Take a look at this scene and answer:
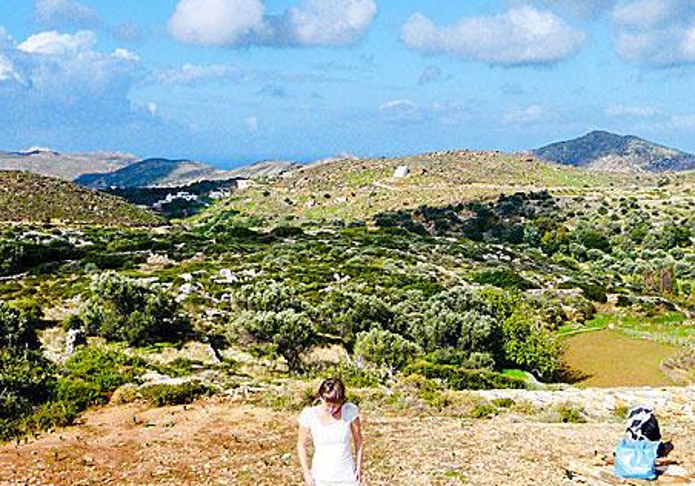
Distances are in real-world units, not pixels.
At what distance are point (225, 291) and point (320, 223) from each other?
4835 centimetres

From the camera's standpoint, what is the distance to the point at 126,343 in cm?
2002

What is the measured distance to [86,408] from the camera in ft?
39.9

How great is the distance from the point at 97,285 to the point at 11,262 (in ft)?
80.7

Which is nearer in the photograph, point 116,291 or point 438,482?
point 438,482

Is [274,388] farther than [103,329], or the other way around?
[103,329]

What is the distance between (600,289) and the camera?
1511 inches

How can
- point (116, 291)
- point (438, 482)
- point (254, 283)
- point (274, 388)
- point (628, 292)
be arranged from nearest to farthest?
point (438, 482) → point (274, 388) → point (116, 291) → point (254, 283) → point (628, 292)

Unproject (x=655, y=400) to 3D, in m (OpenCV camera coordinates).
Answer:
(6.06, 3.10, 14.53)

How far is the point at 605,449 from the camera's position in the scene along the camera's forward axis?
10.2 meters

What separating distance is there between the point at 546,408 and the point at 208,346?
32.7 feet

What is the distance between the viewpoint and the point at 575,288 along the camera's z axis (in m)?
39.5

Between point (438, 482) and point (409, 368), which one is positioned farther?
point (409, 368)

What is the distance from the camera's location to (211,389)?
1341cm

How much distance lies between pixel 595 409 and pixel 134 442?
807cm

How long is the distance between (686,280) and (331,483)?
47.0 m

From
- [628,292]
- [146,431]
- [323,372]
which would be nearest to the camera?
[146,431]

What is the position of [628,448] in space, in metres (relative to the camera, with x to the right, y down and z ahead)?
(3.32, 2.43, 8.74)

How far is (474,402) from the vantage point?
44.6 feet

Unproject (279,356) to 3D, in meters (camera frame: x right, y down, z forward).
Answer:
(-1.70, 2.87, 19.64)

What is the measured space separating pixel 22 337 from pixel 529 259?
143 feet

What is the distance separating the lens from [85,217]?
75.4 m

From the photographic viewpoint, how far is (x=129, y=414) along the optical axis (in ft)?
39.0
